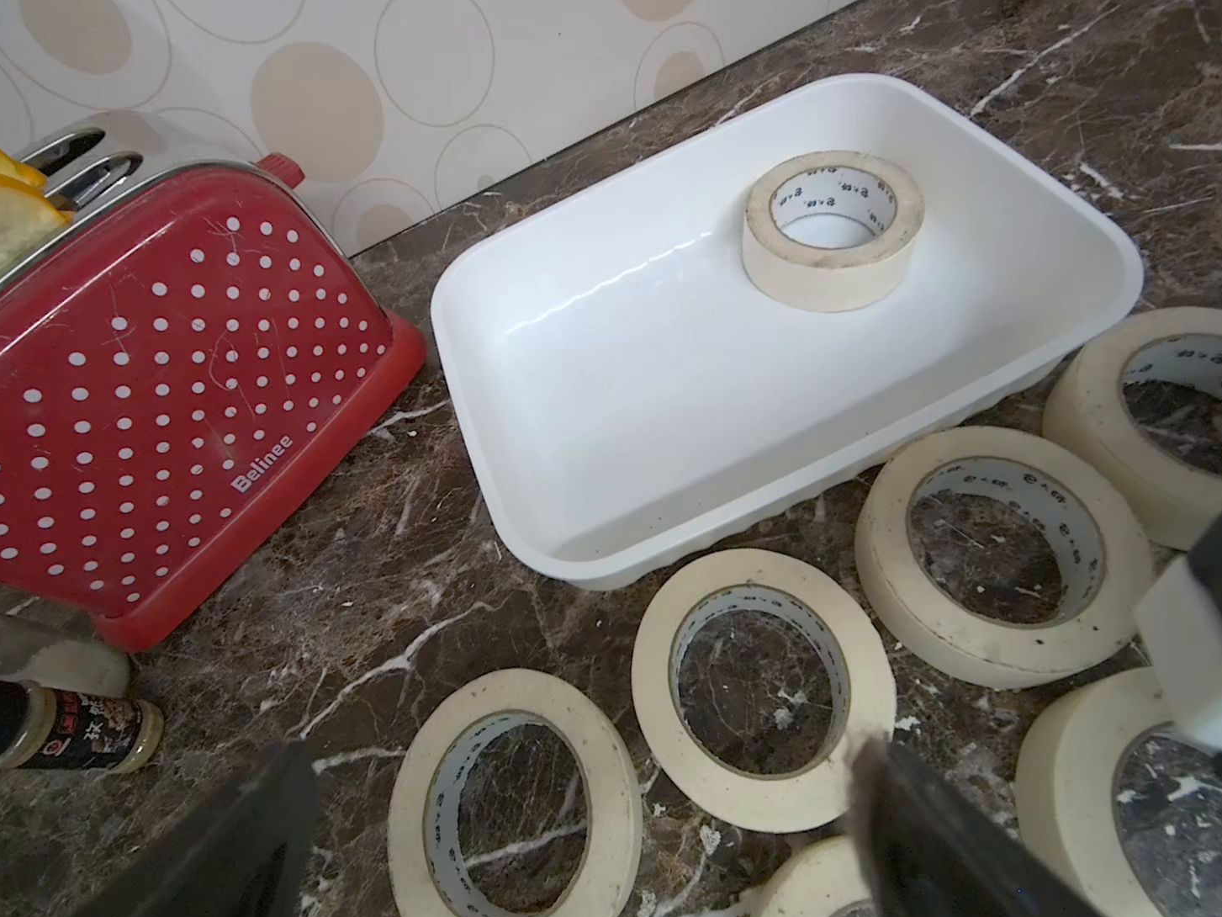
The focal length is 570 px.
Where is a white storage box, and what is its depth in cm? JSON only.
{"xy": [610, 383], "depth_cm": 39.8}
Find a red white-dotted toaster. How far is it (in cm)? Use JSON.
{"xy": [131, 418], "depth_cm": 29.9}
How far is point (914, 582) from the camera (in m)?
0.27
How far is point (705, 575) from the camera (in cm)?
28.6
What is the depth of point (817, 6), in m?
0.58
